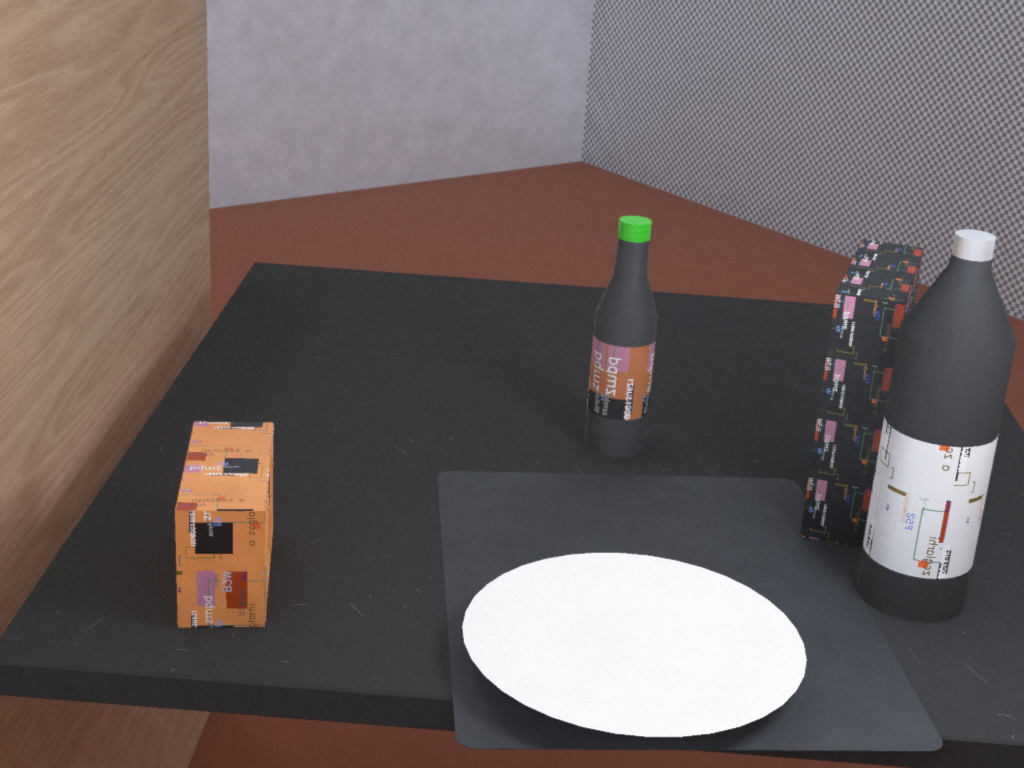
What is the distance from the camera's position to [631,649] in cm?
115.7

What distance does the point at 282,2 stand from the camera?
4.515 m

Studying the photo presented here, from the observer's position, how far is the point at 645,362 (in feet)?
4.788

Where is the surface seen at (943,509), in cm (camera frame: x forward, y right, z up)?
(119.2, 33.6, -9.8)

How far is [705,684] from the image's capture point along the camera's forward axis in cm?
111.9

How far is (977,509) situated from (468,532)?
0.423 m

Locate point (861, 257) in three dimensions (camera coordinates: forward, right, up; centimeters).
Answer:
(136.3, 31.2, 11.3)

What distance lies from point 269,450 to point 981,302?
1.846ft

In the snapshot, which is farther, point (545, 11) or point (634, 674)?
point (545, 11)

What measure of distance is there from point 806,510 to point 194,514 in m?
0.541

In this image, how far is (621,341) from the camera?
1444 millimetres

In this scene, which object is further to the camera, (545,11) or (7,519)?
(545,11)

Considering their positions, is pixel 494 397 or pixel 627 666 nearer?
pixel 627 666

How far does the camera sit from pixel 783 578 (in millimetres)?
1283

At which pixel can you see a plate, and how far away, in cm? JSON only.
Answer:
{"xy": [634, 644], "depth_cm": 116.4}

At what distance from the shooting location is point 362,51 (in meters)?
4.738

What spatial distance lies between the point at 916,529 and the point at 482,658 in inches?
14.31

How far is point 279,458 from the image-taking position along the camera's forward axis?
4.725ft
